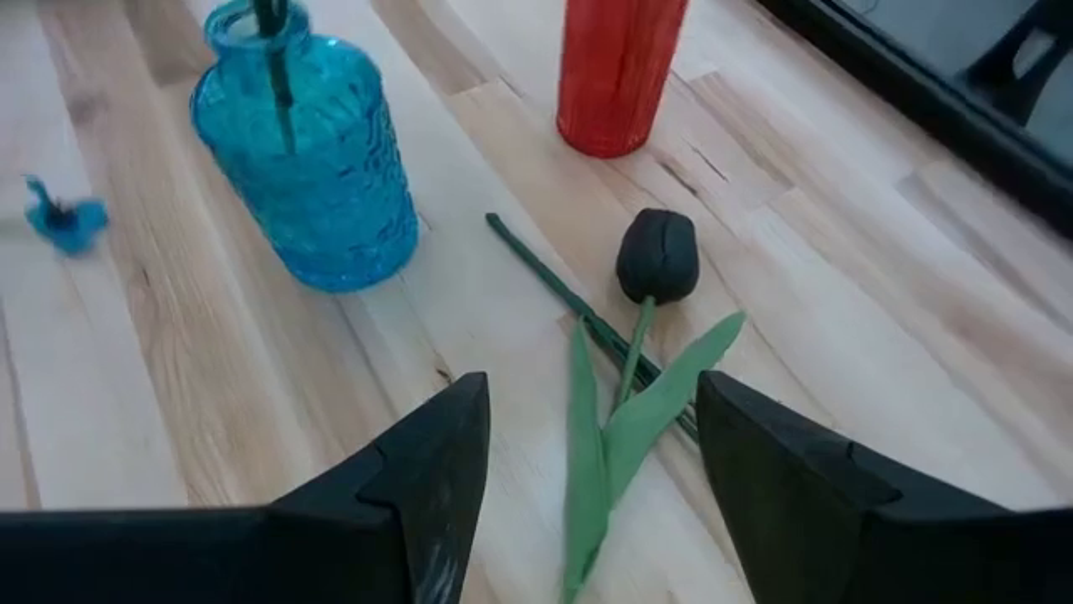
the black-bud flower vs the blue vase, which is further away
black-bud flower

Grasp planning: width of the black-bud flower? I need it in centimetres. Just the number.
3.3

